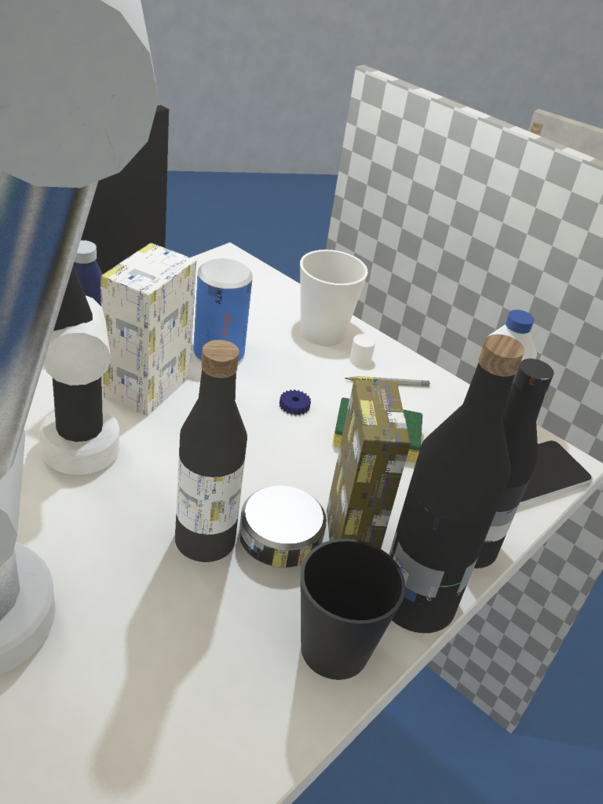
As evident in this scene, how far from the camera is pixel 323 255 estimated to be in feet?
3.622

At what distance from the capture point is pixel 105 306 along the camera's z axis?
2.926 ft

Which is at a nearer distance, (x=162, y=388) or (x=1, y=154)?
(x=1, y=154)

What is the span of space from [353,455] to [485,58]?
3.345 meters

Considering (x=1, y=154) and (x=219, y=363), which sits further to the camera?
(x=219, y=363)

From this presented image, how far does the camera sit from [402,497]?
908 mm

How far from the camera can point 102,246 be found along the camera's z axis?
4.366 feet

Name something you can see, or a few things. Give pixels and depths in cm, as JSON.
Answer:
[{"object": "can", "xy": [281, 525], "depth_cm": 80.6}, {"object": "box", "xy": [368, 463], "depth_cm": 72.1}]

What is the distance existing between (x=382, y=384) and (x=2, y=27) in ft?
1.533

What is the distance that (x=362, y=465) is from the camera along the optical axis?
0.723m

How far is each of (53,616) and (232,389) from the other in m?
0.255

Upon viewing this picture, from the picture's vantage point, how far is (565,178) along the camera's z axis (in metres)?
1.166

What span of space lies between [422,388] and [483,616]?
29.72 inches

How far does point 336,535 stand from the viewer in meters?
0.806

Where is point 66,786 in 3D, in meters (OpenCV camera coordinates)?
(-0.176, 0.288, 0.623)

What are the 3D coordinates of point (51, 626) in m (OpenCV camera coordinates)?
(-0.217, 0.194, 0.722)

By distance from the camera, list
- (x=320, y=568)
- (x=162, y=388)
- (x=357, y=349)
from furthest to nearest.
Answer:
(x=357, y=349) → (x=162, y=388) → (x=320, y=568)

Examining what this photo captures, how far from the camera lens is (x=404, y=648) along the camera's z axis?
29.78 inches
